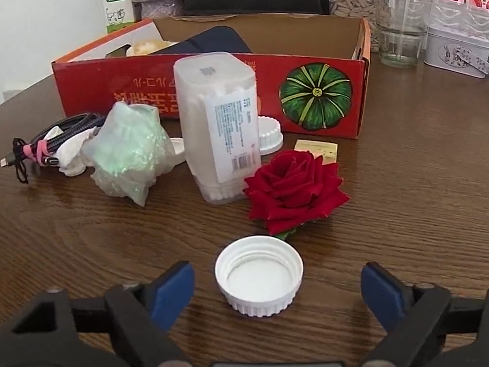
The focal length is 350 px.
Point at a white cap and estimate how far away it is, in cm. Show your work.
Location: (259, 282)
Edge pixels: (224, 298), (296, 250)
Apparent span = √((296 - 224)² + (298 - 250)²) = 87 px
Actual span ≈ 4.2 cm
Distance = focal length × actual span / apparent span = 350 × 4.2 / 87 = 16.9 cm
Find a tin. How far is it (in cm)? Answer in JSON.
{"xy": [457, 53], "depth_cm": 46.2}
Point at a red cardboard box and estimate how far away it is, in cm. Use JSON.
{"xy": [137, 81], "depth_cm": 29.8}
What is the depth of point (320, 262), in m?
0.185
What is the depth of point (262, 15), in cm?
45.0
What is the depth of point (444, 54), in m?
0.474
